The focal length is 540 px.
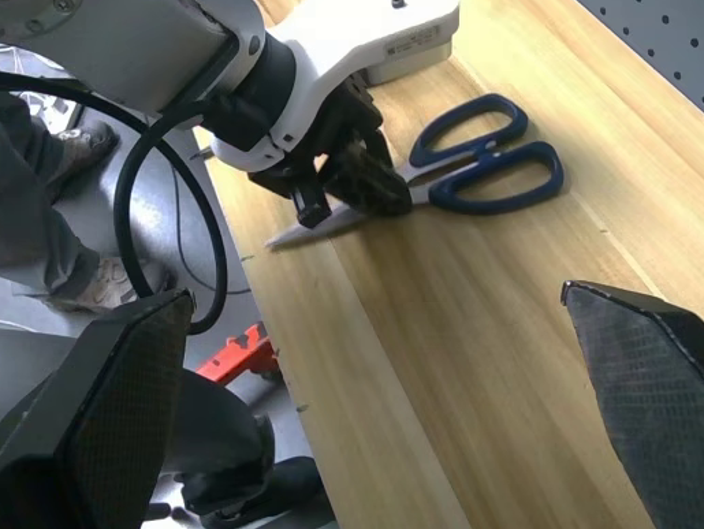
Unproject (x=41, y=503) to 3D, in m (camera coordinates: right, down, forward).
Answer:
(-0.035, 0.027, 0.059)

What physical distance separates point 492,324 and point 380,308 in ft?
0.20

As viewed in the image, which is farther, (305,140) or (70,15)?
(305,140)

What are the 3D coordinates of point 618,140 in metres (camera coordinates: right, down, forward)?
(0.165, -0.077, 0.335)

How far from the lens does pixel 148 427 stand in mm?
79

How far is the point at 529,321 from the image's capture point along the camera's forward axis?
289 mm

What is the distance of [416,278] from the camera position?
1.022 feet

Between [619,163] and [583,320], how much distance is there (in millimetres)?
266

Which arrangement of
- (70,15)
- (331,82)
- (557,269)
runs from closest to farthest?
(70,15) < (331,82) < (557,269)

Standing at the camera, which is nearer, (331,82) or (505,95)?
(331,82)

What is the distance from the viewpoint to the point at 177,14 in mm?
191

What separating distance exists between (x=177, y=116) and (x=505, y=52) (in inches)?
10.52

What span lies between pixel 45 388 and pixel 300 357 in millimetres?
230

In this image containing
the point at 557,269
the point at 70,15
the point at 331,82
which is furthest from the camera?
the point at 557,269

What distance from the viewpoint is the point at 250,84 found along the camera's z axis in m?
0.23

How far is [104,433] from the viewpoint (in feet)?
0.22

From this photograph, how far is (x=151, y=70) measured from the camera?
20.4cm

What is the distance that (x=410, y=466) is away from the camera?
0.26 metres

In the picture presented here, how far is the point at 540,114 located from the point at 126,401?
0.34 m

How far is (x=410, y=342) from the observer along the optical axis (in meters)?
0.29

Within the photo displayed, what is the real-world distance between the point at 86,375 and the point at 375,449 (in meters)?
0.22

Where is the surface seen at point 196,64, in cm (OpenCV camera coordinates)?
(-6.2, -8.0, 21.1)

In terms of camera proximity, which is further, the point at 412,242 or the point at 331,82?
the point at 412,242
